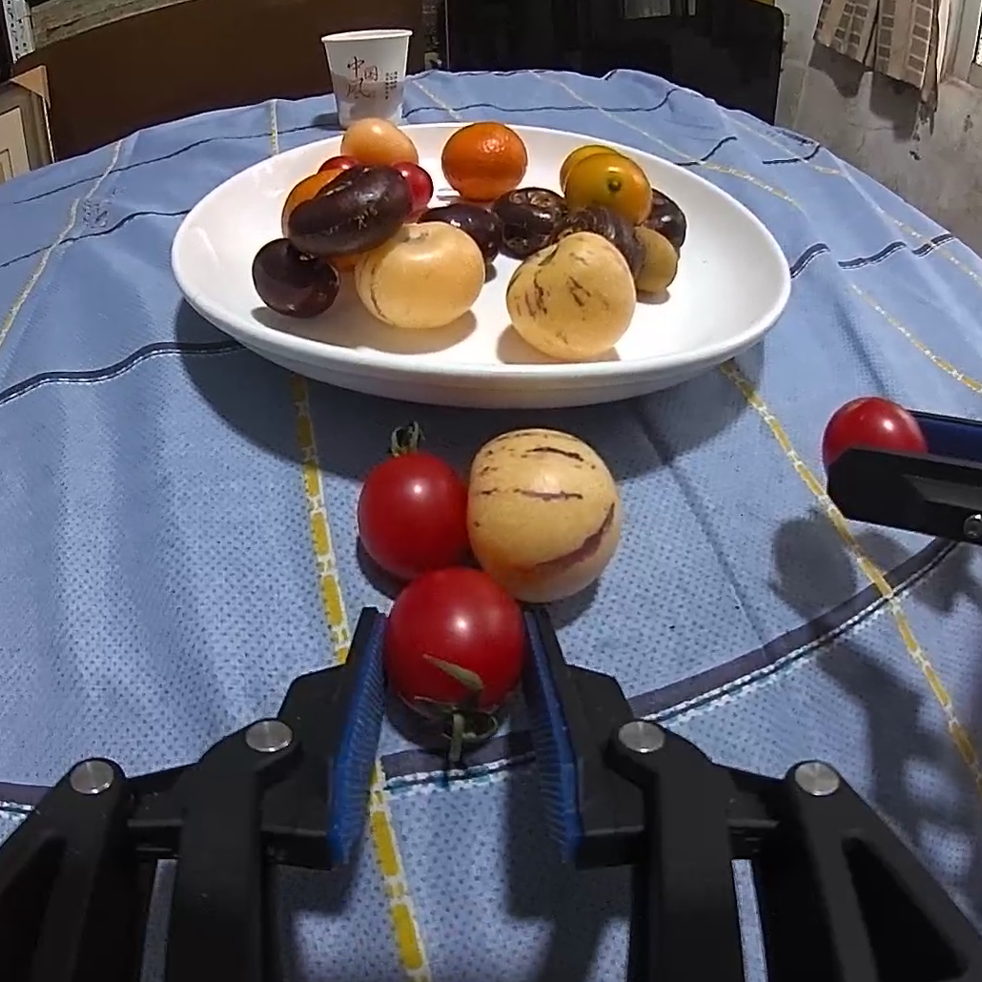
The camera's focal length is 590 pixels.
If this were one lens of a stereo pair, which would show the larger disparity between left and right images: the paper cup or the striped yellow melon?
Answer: the striped yellow melon
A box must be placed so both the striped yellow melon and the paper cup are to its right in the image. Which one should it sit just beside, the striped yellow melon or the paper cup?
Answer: the paper cup
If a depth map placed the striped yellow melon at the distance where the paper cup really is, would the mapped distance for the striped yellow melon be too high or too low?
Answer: too high
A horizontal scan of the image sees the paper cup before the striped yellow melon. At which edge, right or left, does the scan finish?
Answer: right
